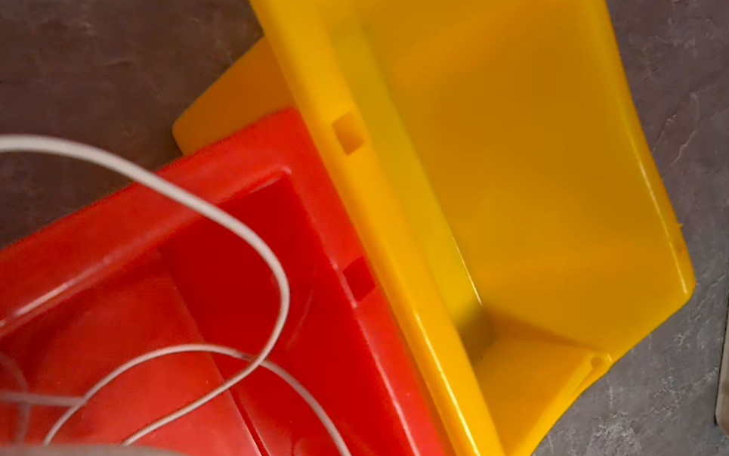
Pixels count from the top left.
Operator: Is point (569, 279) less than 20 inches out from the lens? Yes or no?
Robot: Yes
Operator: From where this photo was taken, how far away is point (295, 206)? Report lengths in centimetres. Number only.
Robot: 10.0
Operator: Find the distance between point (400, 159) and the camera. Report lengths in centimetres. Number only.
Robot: 23.2
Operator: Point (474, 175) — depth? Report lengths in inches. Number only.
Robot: 9.0
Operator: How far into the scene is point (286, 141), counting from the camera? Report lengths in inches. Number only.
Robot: 3.9
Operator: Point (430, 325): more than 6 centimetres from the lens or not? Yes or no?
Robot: Yes
